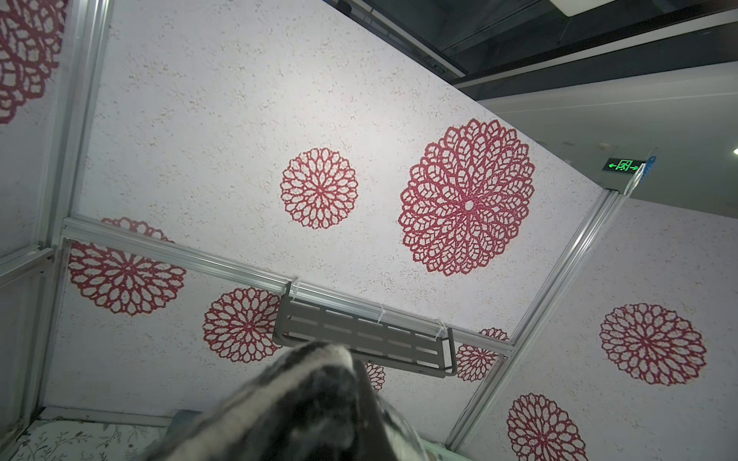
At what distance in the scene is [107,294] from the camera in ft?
1.739

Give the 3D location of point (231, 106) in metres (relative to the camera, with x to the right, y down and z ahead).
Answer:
(-0.221, -0.212, 0.479)

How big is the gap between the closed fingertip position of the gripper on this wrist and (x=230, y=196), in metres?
0.510

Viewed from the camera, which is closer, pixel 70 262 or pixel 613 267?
pixel 70 262

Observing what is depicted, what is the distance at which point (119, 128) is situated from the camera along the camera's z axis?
0.453 metres

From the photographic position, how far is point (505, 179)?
0.661 meters

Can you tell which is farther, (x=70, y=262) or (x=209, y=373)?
(x=209, y=373)

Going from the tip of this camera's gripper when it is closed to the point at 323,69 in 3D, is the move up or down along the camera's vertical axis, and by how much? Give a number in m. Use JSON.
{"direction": "up", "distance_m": 0.334}

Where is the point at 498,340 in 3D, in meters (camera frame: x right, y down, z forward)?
(0.475, 0.337, 0.831)

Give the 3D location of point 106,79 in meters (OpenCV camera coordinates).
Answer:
(-0.407, -0.233, 0.430)

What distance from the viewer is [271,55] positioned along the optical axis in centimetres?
46.7

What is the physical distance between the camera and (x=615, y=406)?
64.9 cm

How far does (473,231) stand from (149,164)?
73.9 centimetres

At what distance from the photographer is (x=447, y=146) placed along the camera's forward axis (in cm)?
59.7

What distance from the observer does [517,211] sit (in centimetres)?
70.2

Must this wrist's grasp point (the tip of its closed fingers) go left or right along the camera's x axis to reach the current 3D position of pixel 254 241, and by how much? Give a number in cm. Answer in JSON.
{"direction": "left", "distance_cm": 21.3}

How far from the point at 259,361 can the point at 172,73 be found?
613mm

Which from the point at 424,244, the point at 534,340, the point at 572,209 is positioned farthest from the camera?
the point at 534,340

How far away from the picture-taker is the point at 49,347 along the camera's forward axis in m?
0.531

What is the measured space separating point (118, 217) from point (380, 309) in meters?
0.594

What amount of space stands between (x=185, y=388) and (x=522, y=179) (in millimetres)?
987

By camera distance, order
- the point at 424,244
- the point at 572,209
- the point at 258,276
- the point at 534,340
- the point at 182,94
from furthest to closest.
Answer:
the point at 534,340 > the point at 572,209 > the point at 424,244 > the point at 258,276 > the point at 182,94

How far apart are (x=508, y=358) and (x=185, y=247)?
98.2 centimetres

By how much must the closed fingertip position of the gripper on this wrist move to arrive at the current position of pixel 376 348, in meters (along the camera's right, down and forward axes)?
(0.063, 0.230, 0.547)

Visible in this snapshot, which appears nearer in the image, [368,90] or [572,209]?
[368,90]

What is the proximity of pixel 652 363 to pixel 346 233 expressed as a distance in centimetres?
79.8

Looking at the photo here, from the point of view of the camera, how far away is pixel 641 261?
69.4cm
